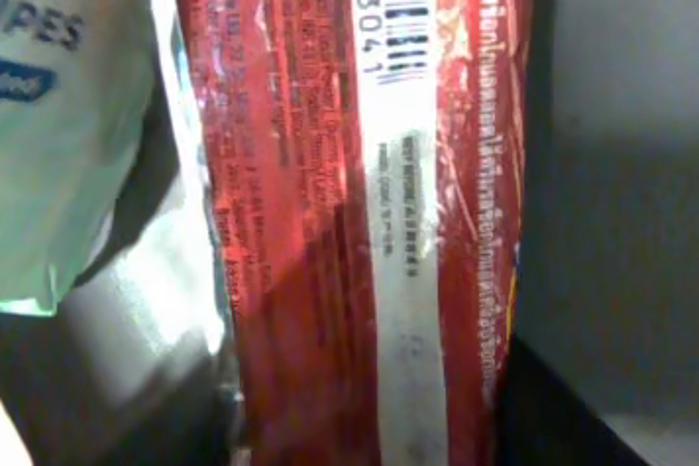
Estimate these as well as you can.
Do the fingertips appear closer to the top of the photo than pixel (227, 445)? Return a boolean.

True

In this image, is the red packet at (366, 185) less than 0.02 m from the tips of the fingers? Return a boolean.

False

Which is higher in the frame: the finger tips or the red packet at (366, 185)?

The red packet at (366, 185)

